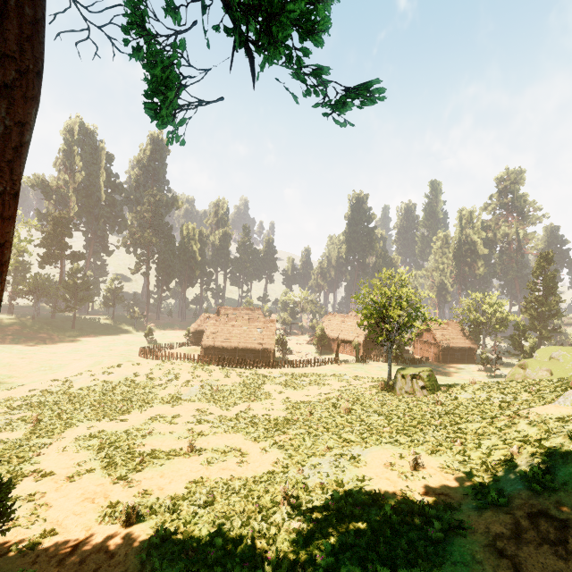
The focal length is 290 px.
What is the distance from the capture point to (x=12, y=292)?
2539 inches

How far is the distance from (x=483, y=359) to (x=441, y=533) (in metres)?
52.9

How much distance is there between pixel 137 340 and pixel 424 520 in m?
62.2

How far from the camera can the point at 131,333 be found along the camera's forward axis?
219 ft

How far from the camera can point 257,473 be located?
540 inches

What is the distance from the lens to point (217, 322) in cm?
5156

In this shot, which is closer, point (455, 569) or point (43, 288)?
point (455, 569)

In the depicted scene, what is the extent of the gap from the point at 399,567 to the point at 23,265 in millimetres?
89280

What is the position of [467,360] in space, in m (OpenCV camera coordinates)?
(35.61, 14.61, 56.00)

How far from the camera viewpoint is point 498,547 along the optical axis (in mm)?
7082

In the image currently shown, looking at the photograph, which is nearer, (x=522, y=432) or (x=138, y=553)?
(x=138, y=553)

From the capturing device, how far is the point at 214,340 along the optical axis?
48.7m

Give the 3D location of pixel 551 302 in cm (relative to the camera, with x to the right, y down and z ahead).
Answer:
(5221, 325, 5616)

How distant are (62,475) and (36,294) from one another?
63.3 metres

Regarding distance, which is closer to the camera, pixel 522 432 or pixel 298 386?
pixel 522 432

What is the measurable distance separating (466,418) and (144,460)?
18.0m

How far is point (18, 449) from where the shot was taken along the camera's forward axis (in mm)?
16438

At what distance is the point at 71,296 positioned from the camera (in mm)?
63344

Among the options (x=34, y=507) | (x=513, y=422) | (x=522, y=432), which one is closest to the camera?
(x=34, y=507)

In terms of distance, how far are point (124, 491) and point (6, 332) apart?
6101cm

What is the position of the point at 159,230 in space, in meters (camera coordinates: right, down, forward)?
(-34.77, -15.36, 78.62)

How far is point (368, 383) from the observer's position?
3262 centimetres

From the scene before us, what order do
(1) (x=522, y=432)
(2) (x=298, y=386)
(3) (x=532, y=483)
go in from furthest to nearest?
(2) (x=298, y=386), (1) (x=522, y=432), (3) (x=532, y=483)
